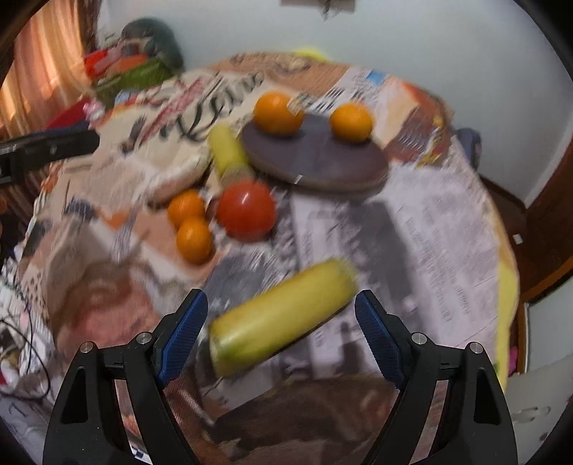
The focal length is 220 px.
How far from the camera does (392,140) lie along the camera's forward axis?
11.90 inches

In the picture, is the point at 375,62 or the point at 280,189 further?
the point at 375,62

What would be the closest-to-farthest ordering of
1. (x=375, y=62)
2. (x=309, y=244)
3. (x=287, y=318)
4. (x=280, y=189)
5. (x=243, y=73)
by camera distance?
(x=287, y=318), (x=309, y=244), (x=280, y=189), (x=243, y=73), (x=375, y=62)

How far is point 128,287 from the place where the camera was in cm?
14.7

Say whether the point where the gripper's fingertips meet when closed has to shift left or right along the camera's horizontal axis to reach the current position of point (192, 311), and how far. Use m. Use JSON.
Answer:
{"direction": "left", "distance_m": 0.040}

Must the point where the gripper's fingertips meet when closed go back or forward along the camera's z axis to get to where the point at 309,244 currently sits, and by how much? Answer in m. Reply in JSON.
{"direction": "forward", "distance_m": 0.059}

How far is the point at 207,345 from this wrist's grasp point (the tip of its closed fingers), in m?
0.063

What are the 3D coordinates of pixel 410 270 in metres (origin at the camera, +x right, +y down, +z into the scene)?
(0.119, 0.031, 0.176)

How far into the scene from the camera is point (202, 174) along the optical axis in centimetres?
23.8

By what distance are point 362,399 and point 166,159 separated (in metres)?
0.338

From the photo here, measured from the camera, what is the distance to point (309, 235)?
193 millimetres

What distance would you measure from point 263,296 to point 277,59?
0.592 m

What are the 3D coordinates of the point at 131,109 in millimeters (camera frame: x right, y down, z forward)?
(-281, -243, 298)

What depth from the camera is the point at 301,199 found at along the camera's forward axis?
217 millimetres

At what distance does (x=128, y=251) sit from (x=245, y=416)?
17.0 centimetres

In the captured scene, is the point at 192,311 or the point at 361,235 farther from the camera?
the point at 361,235

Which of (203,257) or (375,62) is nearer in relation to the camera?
(203,257)

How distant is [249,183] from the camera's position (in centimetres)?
17.3

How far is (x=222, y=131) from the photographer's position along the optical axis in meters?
0.245

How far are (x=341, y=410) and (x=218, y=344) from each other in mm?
96

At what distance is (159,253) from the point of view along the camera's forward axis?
0.568 ft

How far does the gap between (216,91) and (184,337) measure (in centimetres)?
47.6

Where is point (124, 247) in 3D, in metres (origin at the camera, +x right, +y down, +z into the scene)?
(-0.148, 0.010, 0.173)

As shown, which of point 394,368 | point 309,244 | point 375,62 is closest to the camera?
point 394,368

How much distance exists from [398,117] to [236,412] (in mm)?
484

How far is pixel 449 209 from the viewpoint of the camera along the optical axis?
221 millimetres

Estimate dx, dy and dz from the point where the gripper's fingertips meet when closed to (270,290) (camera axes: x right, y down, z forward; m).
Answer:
(-0.007, -0.002, 0.010)
